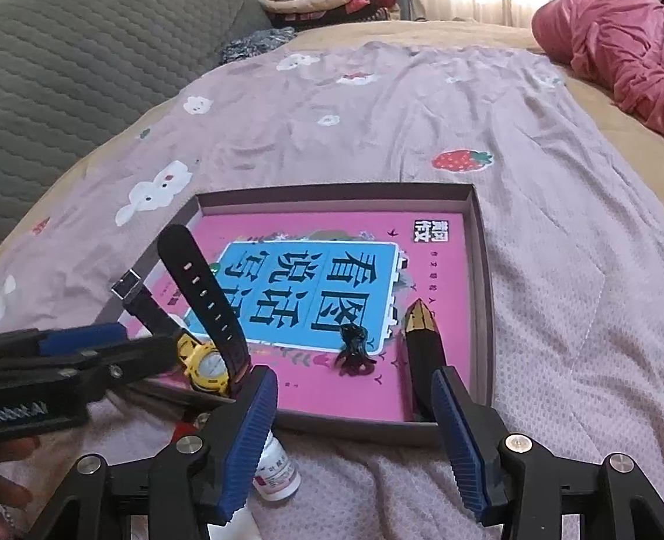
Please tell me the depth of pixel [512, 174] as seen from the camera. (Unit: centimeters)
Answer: 35.4 cm.
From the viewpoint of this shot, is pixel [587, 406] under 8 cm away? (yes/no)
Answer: No.
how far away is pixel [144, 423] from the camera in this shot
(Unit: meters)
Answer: 0.226 m.
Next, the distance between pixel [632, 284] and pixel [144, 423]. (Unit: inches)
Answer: 15.7 in.
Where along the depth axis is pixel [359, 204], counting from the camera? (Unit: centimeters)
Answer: 34.6 cm.
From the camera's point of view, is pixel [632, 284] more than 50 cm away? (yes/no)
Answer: No.
